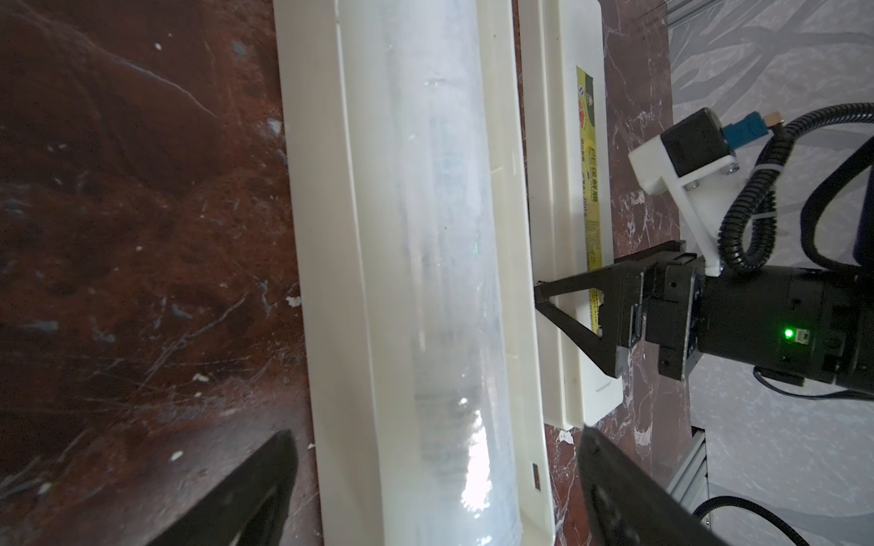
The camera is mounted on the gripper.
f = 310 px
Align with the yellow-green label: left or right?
right
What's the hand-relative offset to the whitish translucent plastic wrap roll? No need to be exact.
left 1 centimeter, up 11 centimeters, forward 7 centimeters
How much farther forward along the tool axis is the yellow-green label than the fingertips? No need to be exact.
23 centimeters
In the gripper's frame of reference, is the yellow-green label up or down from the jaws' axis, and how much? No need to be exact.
up 11 centimeters
